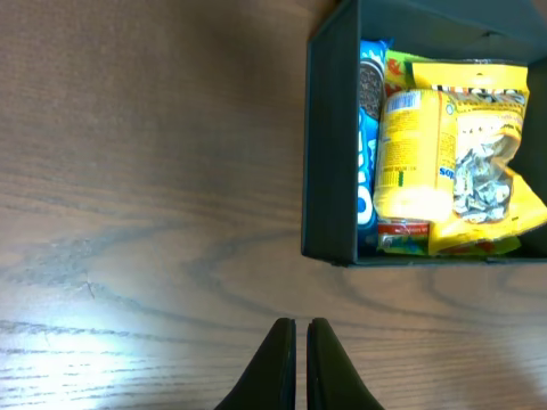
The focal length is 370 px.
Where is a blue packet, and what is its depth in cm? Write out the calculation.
Location: (373, 49)
Edge pixels: (367, 249), (376, 41)
Apparent span = √((376 − 367)² + (249 − 41)²) = 208 px
Actual span ≈ 16.1 cm
Depth = focal length × actual span / apparent span = 370 × 16.1 / 208 = 28.6 cm
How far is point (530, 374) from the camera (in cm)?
39.4
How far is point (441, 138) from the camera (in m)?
0.259
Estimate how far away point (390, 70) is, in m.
0.308
